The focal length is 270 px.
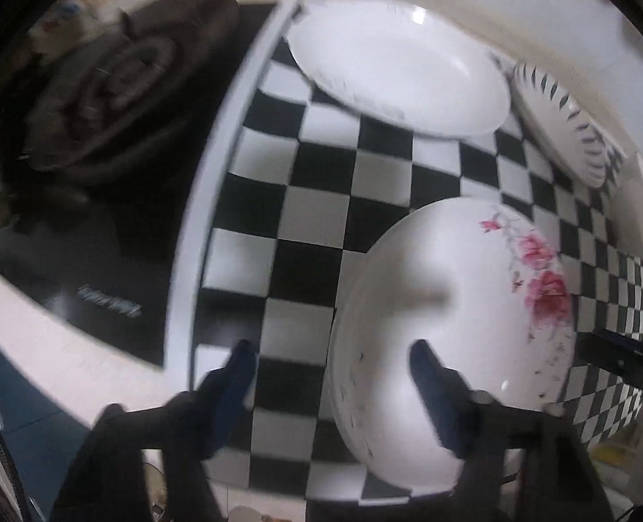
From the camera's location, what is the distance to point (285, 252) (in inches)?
7.65

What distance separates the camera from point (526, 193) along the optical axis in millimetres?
223

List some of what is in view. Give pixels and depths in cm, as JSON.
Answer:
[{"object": "checkered mat", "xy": [312, 219], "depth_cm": 20.0}, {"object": "plain white plate", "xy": [401, 69], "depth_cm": 23.1}]

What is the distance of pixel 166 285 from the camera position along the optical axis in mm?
178

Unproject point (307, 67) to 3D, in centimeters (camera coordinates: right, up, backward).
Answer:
(-1.5, 17.7, -20.3)

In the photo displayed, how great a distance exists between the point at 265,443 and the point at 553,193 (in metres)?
0.395

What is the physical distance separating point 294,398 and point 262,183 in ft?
0.536

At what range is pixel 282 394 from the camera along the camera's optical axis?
0.594 ft

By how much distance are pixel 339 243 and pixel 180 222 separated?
12.0 centimetres

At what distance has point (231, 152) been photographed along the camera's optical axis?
19.5cm

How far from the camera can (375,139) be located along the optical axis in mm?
213

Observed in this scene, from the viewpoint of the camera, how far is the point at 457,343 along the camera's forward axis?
0.177 meters

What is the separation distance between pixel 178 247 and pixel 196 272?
0.079 feet

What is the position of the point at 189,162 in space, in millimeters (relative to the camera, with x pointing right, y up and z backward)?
(-102, 76, -181)

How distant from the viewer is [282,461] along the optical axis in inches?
6.82
